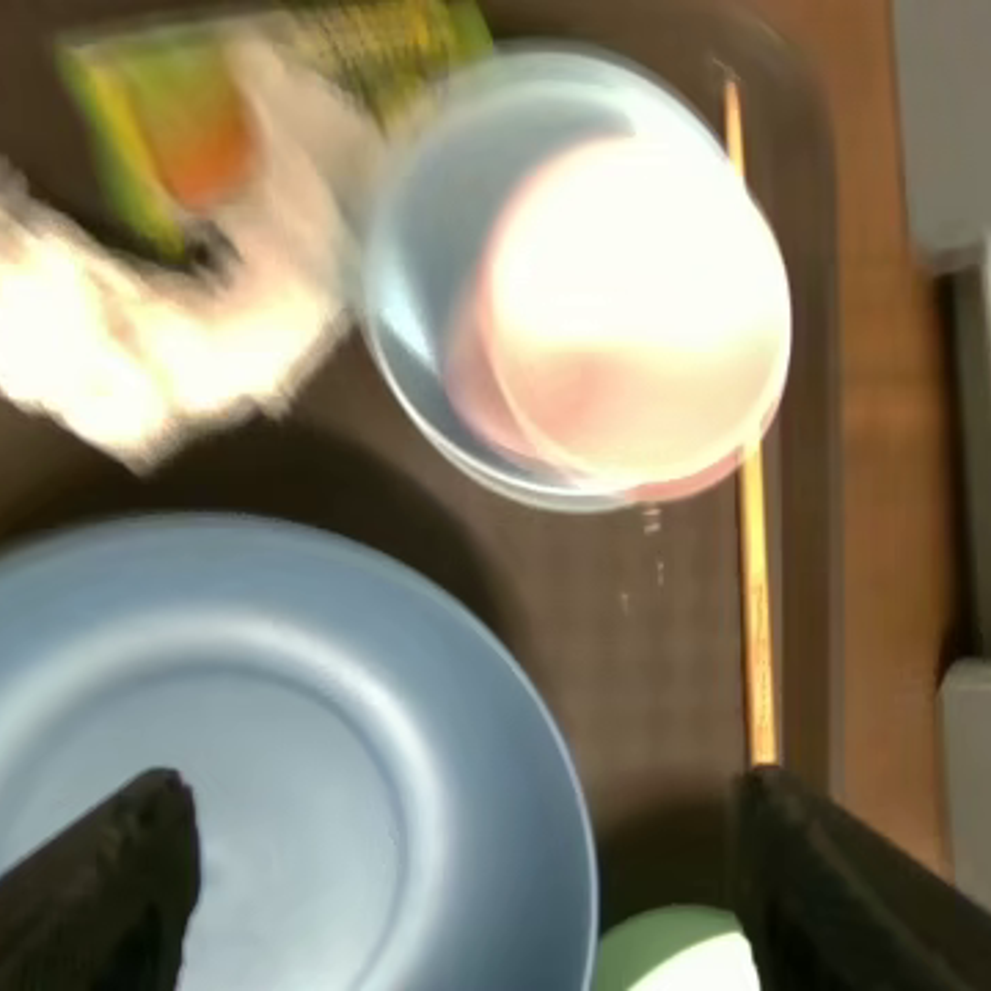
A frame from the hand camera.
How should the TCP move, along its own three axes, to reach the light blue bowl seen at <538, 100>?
Right 2.3 cm, up 6.2 cm and forward 19.9 cm

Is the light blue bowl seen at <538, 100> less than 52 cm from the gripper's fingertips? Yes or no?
Yes

